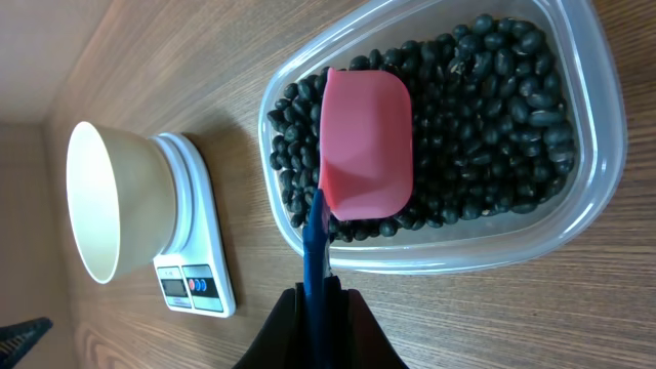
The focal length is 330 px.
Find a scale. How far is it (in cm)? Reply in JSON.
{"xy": [190, 261], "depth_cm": 37.7}
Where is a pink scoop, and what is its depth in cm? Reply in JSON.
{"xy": [365, 134], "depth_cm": 13.5}
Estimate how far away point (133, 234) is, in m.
0.30
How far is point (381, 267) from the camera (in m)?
0.16
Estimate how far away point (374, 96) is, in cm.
14.0
